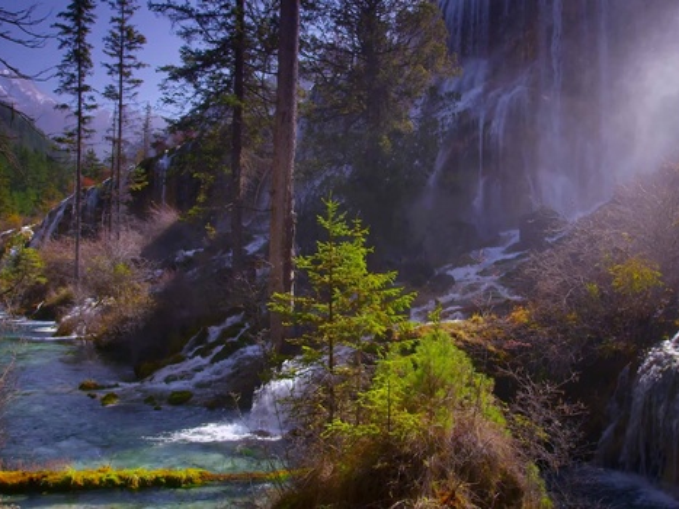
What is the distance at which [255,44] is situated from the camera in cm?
1896

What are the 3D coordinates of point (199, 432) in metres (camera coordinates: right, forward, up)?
(-2.56, 11.51, -3.26)

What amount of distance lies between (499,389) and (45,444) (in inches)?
304

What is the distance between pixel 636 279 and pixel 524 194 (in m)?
16.2

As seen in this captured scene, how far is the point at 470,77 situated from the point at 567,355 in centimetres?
2247

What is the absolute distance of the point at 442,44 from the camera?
21.2 meters

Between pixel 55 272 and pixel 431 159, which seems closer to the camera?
pixel 431 159

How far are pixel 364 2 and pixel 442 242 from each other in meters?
9.06

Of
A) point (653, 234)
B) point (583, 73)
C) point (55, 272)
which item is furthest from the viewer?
point (55, 272)

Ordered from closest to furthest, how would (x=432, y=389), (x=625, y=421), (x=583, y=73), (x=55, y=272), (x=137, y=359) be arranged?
1. (x=432, y=389)
2. (x=625, y=421)
3. (x=137, y=359)
4. (x=583, y=73)
5. (x=55, y=272)

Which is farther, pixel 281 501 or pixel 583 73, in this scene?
pixel 583 73

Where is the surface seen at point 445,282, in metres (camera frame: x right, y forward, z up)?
(3.37, 19.98, -0.90)

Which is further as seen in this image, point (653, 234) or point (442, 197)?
point (442, 197)

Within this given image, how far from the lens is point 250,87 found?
19190 millimetres

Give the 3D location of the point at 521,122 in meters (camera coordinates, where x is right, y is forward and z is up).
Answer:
(7.69, 26.60, 5.57)

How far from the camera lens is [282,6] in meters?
10.2

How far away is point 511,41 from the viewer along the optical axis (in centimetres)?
2948

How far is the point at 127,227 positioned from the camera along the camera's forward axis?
34.0 meters

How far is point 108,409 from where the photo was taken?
13193 millimetres

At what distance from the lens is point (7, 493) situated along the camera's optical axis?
7899 mm

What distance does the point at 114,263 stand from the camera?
25009 mm

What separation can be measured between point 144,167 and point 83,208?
5.94m

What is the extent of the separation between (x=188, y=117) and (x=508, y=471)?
1677cm
